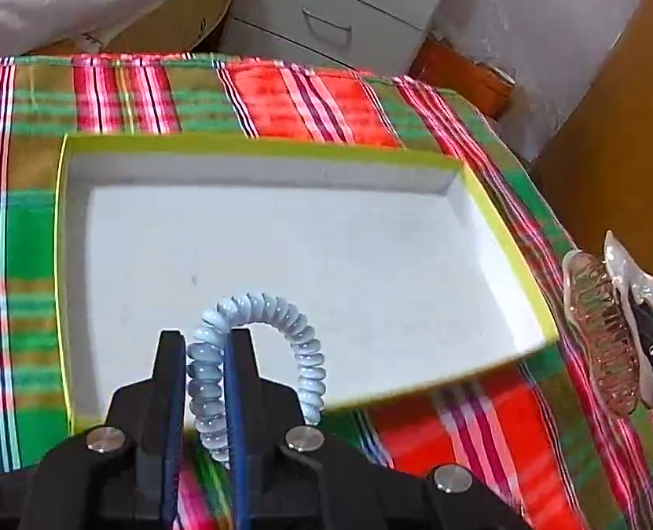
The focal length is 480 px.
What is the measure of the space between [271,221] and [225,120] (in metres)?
0.084

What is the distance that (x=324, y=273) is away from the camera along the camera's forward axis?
269mm

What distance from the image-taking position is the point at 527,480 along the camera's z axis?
255mm

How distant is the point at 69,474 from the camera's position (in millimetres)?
61

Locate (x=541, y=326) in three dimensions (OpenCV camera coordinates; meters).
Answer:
(0.143, 0.042, 0.294)

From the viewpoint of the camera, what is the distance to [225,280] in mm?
238

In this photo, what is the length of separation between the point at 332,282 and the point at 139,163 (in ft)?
0.407

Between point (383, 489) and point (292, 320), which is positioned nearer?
point (383, 489)

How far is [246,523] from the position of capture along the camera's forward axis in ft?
0.216

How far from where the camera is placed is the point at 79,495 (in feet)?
0.189

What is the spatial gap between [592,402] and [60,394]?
34.8cm

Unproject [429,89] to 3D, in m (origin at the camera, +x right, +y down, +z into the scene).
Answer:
(0.114, -0.175, 0.472)

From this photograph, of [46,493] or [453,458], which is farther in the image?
[453,458]

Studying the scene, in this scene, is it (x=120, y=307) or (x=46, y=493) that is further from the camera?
(x=120, y=307)

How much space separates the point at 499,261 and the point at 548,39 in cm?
123.1

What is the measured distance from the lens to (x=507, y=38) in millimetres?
1238

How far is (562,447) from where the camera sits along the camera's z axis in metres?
0.280

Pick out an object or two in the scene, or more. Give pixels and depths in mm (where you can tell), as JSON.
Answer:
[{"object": "shallow white box", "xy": [419, 249], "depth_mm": 318}, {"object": "pale blue spiral hair tie", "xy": [273, 331]}]
